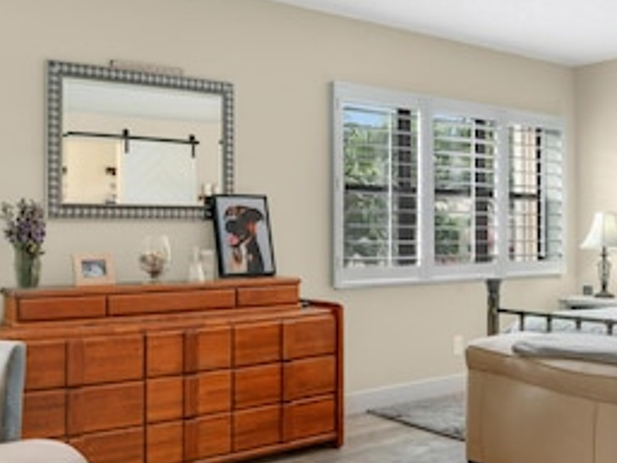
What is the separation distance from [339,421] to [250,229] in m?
1.14

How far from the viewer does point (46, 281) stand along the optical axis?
348 cm

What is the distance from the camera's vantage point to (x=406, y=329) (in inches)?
199

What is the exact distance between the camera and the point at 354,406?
186 inches

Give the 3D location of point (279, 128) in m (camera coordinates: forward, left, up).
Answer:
(4.39, 0.19, 0.62)

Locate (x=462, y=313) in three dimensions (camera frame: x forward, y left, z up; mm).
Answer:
(5444, -1068, -583)

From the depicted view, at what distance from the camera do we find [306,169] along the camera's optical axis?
451 cm

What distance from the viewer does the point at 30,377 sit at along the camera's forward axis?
2.94 m

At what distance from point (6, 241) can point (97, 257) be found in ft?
1.47

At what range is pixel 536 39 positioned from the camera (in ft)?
17.7

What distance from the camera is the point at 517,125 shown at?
5.83 meters

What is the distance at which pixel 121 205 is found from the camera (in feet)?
12.1

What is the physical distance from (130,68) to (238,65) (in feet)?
2.32

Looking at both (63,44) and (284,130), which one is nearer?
(63,44)

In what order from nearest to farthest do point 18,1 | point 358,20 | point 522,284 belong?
point 18,1 → point 358,20 → point 522,284

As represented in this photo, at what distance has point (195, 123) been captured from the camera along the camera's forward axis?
397 centimetres

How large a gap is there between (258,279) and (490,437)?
54.0 inches

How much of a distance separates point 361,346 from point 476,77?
2186 mm

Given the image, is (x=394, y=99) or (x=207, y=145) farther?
(x=394, y=99)

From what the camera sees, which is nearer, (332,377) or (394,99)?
(332,377)

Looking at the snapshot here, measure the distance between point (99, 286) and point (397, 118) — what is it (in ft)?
8.20

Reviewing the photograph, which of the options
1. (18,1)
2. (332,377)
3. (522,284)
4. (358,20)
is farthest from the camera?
(522,284)

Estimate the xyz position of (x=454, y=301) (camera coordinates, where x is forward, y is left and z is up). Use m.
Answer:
(5.39, -1.01, -0.49)
